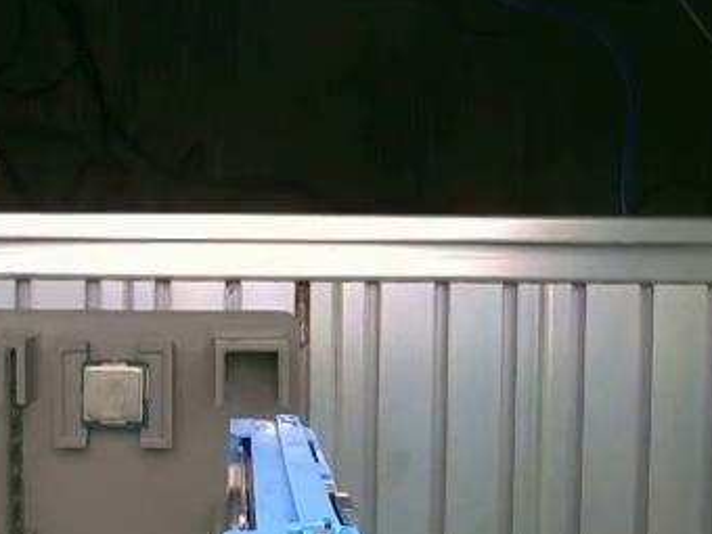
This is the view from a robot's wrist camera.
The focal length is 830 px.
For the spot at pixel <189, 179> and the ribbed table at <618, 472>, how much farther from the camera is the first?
The gap is 78 centimetres.
